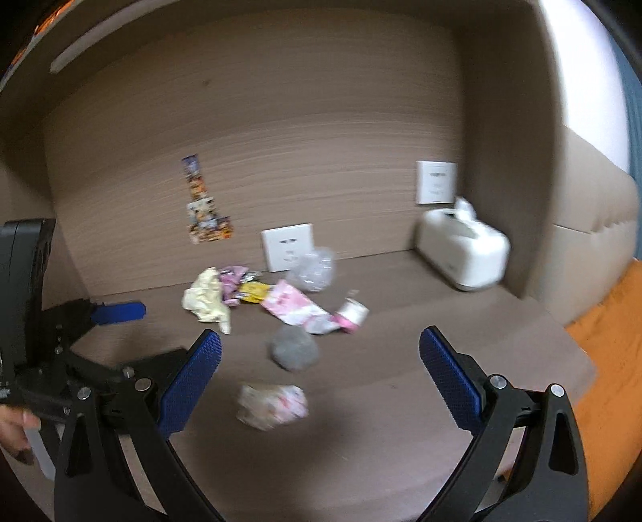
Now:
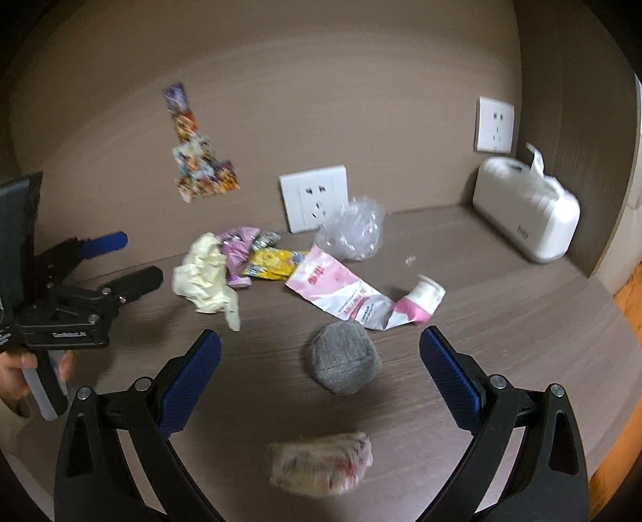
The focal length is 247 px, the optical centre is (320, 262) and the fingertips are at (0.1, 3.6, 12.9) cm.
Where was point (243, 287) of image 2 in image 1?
[233, 306]
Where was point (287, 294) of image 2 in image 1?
[262, 312]
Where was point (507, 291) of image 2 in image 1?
[434, 311]
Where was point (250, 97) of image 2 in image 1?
[244, 171]
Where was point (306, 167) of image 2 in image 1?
[283, 224]
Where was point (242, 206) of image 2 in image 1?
[236, 251]
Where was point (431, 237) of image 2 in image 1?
[376, 275]
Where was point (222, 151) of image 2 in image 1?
[223, 209]
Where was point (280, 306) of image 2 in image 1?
[257, 320]
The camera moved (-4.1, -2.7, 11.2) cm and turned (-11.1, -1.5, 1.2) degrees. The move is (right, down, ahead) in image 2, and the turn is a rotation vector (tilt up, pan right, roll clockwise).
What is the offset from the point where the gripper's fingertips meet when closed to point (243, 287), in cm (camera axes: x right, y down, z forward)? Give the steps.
Same point in image 1: (233, 306)
Lens distortion: too large to triangulate
Estimated depth ~ 27.2 cm
Right of the camera ~ -8.9 cm
Down from the camera ~ 2.9 cm
From the fingertips = (right, down, depth) - fingertips = (-8.9, 2.9, 27.2) - (0.1, 3.6, 12.9) = (-9.0, -0.7, 14.3) cm
Between the fingers? no
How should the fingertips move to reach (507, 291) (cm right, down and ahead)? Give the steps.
Same point in image 1: (434, 311)
Lens distortion: too large to triangulate
Estimated depth ~ 21.7 cm
Right of the camera ~ 20.9 cm
Down from the camera ~ 3.2 cm
From the fingertips = (right, down, depth) - fingertips = (20.9, 3.2, 21.7) - (0.1, 3.6, 12.9) = (20.8, -0.4, 8.8) cm
Between the fingers? no
